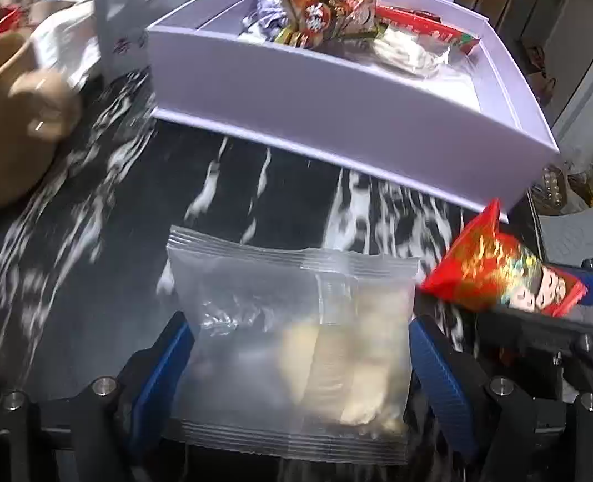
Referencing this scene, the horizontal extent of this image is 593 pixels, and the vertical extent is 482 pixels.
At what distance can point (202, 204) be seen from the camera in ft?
0.518

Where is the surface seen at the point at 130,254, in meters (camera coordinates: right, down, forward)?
(-0.073, 0.006, 0.139)

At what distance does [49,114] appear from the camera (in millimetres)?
119

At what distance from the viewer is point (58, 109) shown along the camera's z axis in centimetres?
11.4

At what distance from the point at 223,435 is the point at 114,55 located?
241 mm

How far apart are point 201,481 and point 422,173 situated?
0.173 meters

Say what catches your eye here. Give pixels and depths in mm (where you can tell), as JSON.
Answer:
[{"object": "clear snack bag", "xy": [301, 351]}, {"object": "black marbled table", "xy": [279, 195], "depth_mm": 166}]

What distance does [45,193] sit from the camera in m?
0.149

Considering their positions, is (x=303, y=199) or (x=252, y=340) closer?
(x=252, y=340)

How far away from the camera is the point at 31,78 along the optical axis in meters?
0.104

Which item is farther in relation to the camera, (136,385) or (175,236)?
(175,236)

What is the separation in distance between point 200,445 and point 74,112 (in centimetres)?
15.1

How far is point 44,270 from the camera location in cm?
12.7

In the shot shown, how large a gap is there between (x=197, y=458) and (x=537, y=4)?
9.304ft

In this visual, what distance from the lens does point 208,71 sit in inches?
5.98

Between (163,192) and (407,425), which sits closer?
(407,425)

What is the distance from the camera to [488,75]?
22.8 cm

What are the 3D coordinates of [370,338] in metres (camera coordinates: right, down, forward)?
(0.029, 0.039, 0.130)
